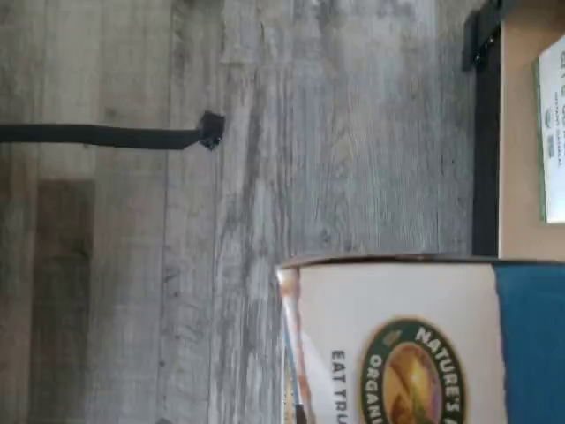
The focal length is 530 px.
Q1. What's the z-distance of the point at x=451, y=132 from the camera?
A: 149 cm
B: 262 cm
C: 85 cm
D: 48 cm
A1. D

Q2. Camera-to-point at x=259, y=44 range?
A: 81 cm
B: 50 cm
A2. B

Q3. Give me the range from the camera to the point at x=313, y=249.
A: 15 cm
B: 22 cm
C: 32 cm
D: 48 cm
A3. D

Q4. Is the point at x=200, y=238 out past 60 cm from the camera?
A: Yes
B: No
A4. B

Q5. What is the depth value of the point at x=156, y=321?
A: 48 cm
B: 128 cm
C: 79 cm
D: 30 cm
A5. A

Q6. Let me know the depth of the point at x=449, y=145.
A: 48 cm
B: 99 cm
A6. A

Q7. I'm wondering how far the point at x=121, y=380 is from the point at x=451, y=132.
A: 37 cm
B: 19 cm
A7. A

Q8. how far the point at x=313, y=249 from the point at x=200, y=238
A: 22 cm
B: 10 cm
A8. B

